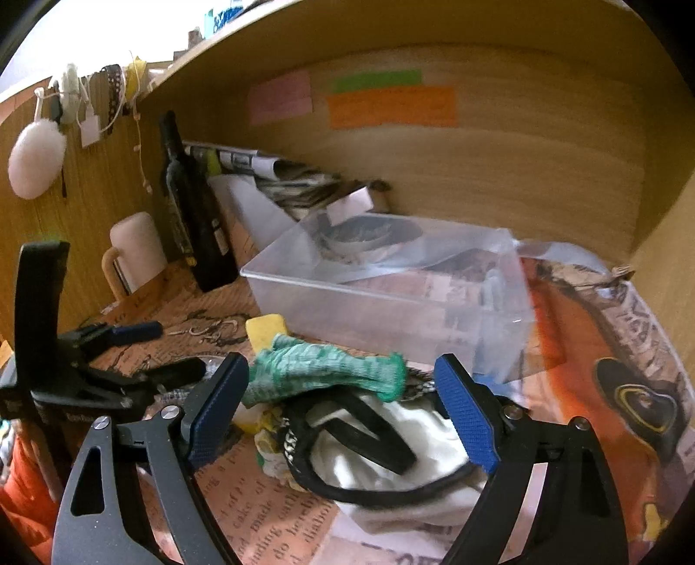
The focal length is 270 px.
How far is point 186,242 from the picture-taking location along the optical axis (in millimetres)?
345

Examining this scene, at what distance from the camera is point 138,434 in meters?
0.055

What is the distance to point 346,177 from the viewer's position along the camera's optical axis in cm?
43.3

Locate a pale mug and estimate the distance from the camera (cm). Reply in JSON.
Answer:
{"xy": [134, 253], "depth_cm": 31.9}

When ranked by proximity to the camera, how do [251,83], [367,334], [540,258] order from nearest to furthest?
[367,334]
[540,258]
[251,83]

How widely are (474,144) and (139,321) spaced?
565 mm

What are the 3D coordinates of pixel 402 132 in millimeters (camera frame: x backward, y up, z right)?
(-347, 233, 93)

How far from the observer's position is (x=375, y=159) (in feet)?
1.288

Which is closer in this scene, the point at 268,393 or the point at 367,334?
the point at 268,393

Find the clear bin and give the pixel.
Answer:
[391,277]

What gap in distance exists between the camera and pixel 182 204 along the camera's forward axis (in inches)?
12.66

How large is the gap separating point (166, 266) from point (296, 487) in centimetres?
39.3

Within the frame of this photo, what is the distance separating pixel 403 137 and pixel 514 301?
11.42 inches

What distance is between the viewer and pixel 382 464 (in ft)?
0.357

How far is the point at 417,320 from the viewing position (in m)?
0.197

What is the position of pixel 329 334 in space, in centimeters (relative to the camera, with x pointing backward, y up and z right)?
(-25.1, -4.4, -1.1)

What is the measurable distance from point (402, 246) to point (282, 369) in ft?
0.827

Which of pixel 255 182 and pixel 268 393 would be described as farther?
pixel 255 182

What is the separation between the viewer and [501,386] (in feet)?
0.628

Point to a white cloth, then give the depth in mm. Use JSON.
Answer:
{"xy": [431, 443], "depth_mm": 128}
